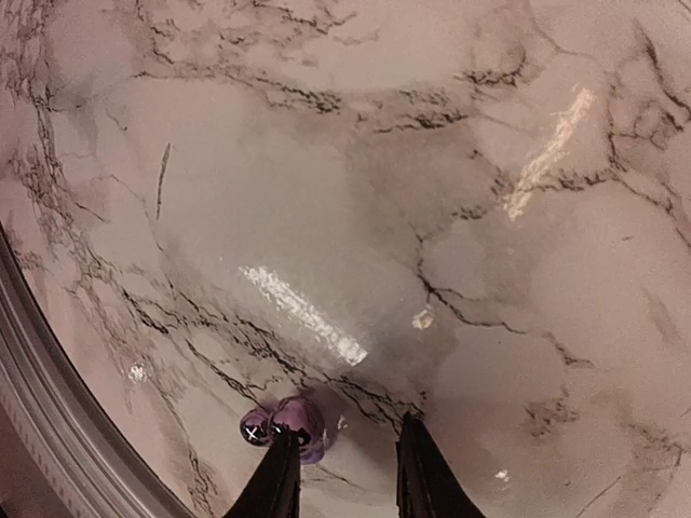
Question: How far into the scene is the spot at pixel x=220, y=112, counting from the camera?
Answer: 0.116 metres

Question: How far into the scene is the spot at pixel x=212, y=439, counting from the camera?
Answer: 0.128 metres

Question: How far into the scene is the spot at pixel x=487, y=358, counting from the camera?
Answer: 0.092 metres

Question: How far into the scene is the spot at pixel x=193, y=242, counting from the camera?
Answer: 0.123 metres

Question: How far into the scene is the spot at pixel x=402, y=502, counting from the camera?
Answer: 0.083 metres

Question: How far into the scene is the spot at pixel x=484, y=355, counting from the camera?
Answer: 0.092 metres

